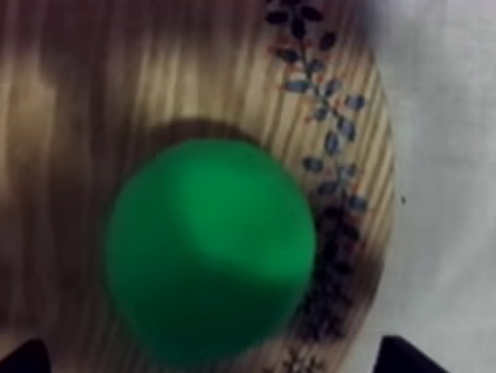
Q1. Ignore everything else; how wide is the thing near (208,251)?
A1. about 6.0 centimetres

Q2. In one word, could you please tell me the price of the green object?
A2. Unknown

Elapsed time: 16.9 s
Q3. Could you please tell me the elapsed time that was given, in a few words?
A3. 16.9 seconds

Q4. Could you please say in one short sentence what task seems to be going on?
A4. The gripper seems to be reaching for a green object on a patterned wooden-looking surface.

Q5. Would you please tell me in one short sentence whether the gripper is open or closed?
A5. The gripper appears to be open.

